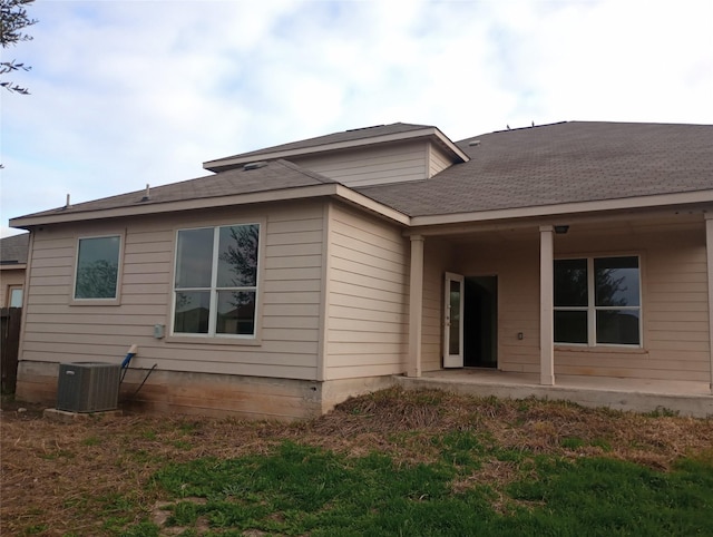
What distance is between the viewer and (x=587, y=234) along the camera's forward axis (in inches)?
384

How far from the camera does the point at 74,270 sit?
31.4 feet

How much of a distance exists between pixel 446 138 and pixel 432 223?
3667mm

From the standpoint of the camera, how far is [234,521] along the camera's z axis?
158 inches

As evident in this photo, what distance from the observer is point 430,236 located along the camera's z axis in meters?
9.56

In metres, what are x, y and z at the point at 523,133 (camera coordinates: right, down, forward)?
(4.31, -3.50, 14.77)

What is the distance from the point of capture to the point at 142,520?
4.00 metres

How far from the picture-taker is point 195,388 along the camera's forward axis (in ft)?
26.3

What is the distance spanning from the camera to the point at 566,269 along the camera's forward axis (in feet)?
33.3

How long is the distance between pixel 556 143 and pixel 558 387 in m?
6.86

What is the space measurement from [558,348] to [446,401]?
3427mm

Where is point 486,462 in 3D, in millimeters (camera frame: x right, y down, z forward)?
(1188, 1780, 5227)

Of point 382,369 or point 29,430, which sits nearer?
point 29,430

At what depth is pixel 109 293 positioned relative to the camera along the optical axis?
9.12 metres

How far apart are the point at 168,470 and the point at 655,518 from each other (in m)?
3.90

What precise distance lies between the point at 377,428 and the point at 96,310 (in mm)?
5247

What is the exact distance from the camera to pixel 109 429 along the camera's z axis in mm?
7121

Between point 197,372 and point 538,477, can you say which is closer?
point 538,477

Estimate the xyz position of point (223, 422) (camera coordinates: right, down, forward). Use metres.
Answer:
(-1.72, 2.00, 7.38)

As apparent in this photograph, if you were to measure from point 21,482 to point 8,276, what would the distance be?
15.6 m

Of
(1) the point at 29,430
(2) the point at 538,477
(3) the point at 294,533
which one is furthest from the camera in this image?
(1) the point at 29,430

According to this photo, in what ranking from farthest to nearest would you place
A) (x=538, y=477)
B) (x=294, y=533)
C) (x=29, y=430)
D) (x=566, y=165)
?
(x=566, y=165)
(x=29, y=430)
(x=538, y=477)
(x=294, y=533)

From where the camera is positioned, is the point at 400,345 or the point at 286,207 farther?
the point at 400,345
